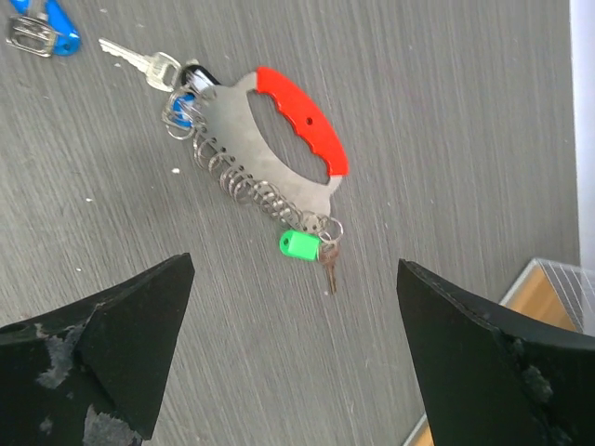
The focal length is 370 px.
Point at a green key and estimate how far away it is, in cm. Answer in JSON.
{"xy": [300, 245], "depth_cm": 31.6}
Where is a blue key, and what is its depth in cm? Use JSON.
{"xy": [67, 45], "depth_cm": 23.1}
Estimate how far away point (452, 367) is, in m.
0.096
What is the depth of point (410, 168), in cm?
36.8
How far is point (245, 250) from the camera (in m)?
0.303
